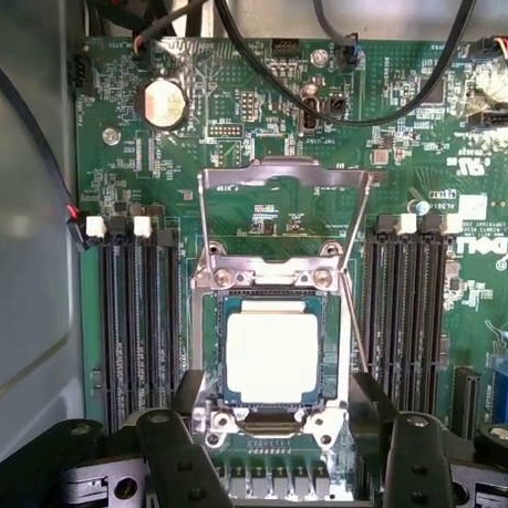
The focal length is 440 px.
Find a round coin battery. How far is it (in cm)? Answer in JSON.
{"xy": [163, 101], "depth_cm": 19.2}
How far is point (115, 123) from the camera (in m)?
0.198
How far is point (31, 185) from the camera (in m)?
0.163
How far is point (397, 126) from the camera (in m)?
0.199
